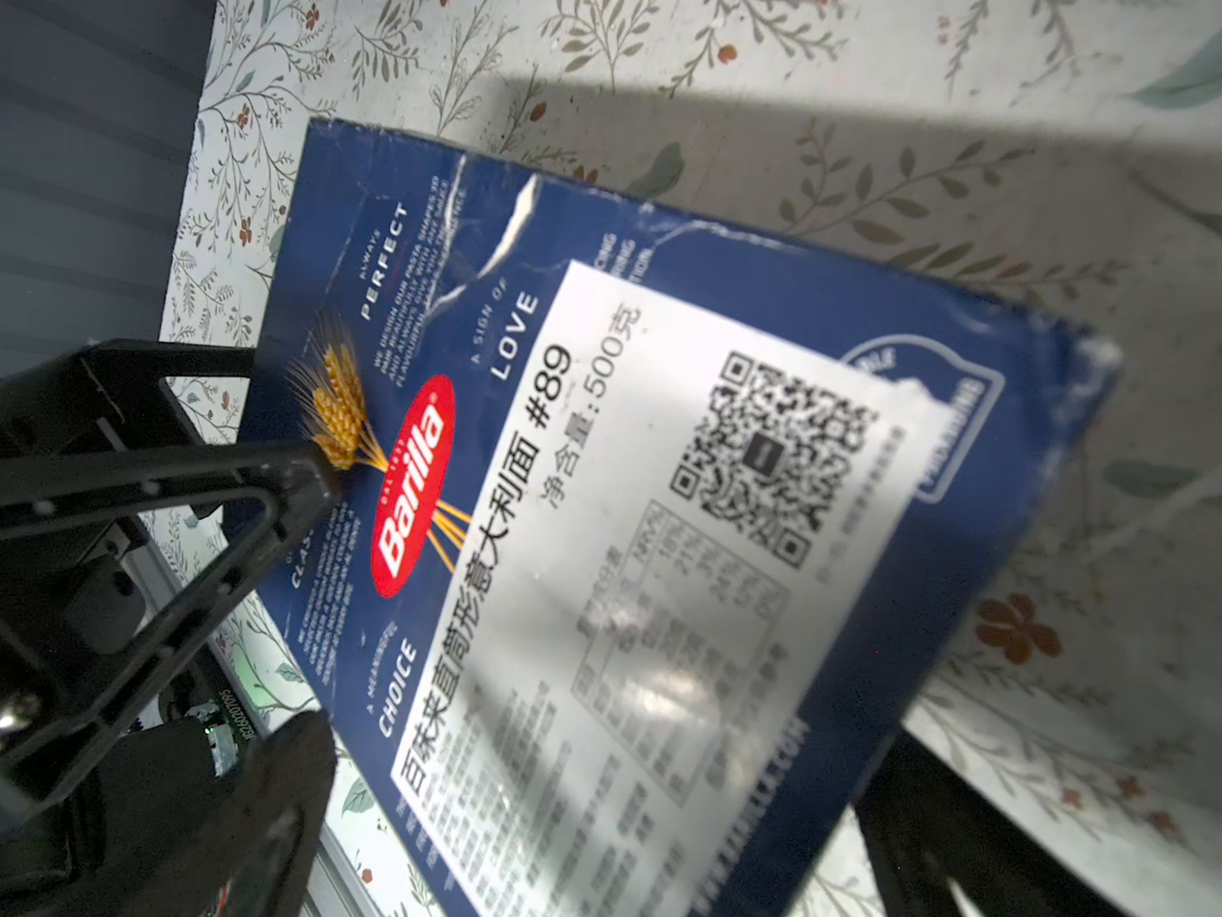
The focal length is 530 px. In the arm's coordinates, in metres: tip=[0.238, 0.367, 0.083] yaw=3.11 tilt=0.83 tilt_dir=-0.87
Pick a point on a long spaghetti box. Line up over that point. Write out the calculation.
Long spaghetti box: at (696, 449)
Spot straight below the gripper: (587, 742)
Gap right in the picture ≈ 0.027 m
Gap up in the picture ≈ 0.047 m
Picture right, in the arm's axes = (cos(yaw), sin(yaw)) = (cos(3.11), sin(3.11)) = (-1.000, 0.032)
Picture up, in the arm's axes = (-sin(yaw), cos(yaw)) = (-0.032, -1.000)
Move = gap right × picture right + gap up × picture up = 0.027 × (-1.000, 0.032) + 0.047 × (-0.032, -1.000) = (-0.029, -0.046) m
New position = tip + move = (0.238, 0.367) + (-0.029, -0.046) = (0.209, 0.321) m
Distance to move = √((-0.029)² + (-0.046)²) = 0.054 m
Lined up before the move (within 0.02 m)? 0.054 ≥ 0.02, so no
